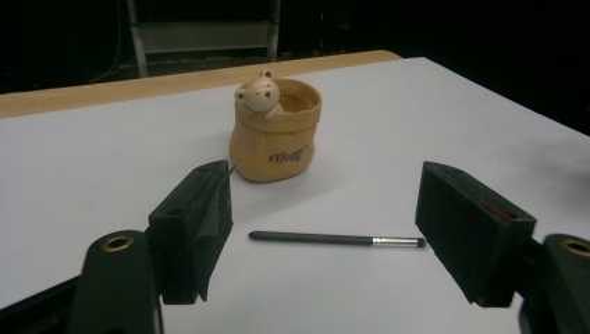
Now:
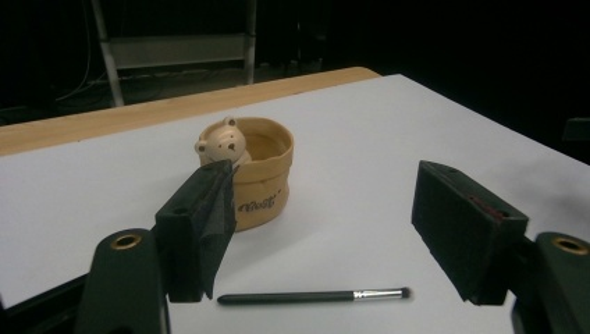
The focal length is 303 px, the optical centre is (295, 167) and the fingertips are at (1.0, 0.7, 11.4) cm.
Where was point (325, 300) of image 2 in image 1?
[346, 242]
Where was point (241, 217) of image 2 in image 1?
[271, 167]
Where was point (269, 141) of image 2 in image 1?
[297, 101]
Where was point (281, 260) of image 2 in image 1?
[306, 209]
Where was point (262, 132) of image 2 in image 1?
[291, 93]
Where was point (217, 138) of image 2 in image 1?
[255, 87]
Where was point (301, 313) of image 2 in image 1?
[323, 252]
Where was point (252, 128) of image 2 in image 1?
[283, 89]
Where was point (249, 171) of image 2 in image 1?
[281, 122]
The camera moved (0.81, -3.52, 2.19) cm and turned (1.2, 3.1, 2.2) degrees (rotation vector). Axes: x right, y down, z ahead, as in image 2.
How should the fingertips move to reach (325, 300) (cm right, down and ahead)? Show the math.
Match in image 1: (346, 242)
Lens distortion: small
With the camera's turn undone = (346, 242) rotated by (-1.2, -3.1, -2.2) degrees = (332, 246)
Disparity in y = 246 - 300 = -54 px
Pixels from centre = 246 - 167 = 79 px
Depth = (focal length · move down - pixels from centre · move ahead) / disparity = (303 · (-3.52) - 79 · 2.19) / (-54) = (-1066.56 - 173.01) / (-54) = -1239.57 / (-54) = 23.0 cm
Right of the camera = (x - centre x) · depth / focal length = (325 - 295) · 23.0 / 303 = 2.3 cm
Down from the camera = (y - centre y) · depth / focal length = (300 - 167) · 23.0 / 303 = 10.1 cm
Offset = (right, down, depth) - fingertips = (2.3, 10.1, 23.0) - (1.0, 0.7, 11.4) = (1.3, 9.4, 11.6) cm
Between the fingers? no
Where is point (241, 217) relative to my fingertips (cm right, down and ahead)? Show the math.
Match in image 1: (271, 167)
Lens distortion: small
With the camera's turn undone = (271, 167) rotated by (-1.2, -3.1, -2.2) degrees = (255, 175)
Disparity in y = 175 - 217 = -42 px
Pixels from centre = 175 - 167 = 8 px
Depth = (focal length · move down - pixels from centre · move ahead) / disparity = (303 · (-3.52) - 8 · 2.19) / (-42) = (-1066.56 - 17.52) / (-42) = -1084.08 / (-42) = 25.8 cm
Right of the camera = (x - centre x) · depth / focal length = (241 - 295) · 25.8 / 303 = -4.6 cm
Down from the camera = (y - centre y) · depth / focal length = (217 - 167) · 25.8 / 303 = 4.3 cm
Offset = (right, down, depth) - fingertips = (-4.6, 4.3, 25.8) - (1.0, 0.7, 11.4) = (-5.6, 3.6, 14.4) cm
Between the fingers? no
